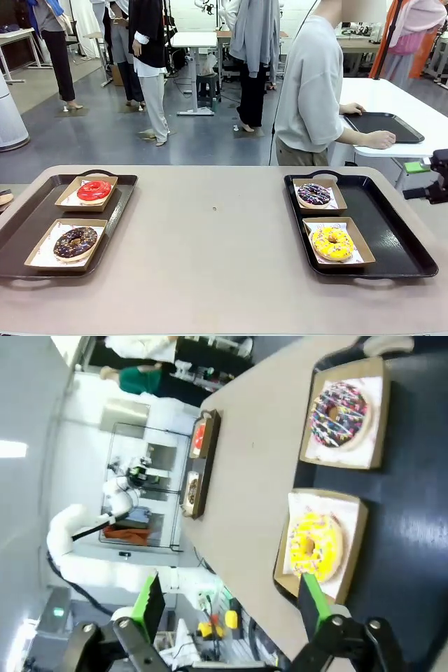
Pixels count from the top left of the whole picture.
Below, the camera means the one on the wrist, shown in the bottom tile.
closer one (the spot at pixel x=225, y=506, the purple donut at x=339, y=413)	purple donut at x=339, y=413
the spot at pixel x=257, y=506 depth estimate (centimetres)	53
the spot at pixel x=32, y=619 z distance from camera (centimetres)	300
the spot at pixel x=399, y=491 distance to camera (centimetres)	24
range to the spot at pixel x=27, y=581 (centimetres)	293
